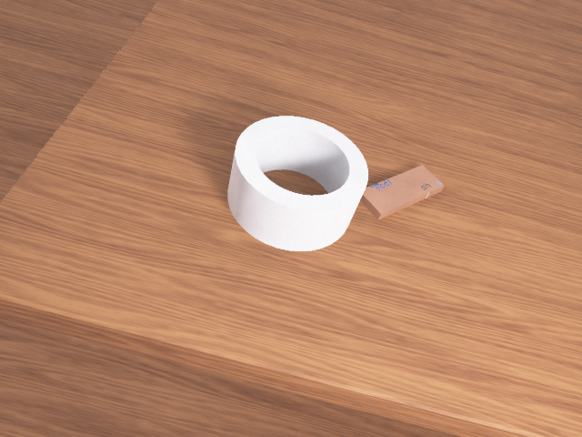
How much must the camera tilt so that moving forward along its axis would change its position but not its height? 47 deg
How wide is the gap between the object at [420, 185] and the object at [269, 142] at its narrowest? 1 centimetre
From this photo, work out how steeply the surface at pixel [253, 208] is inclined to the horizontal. 90 deg
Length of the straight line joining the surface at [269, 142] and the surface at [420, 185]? 15 centimetres
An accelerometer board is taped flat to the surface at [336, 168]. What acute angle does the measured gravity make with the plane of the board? 0 deg
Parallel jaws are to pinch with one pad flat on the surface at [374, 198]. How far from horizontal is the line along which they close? 89 deg
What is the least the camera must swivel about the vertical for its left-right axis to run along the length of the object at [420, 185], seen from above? 35 deg
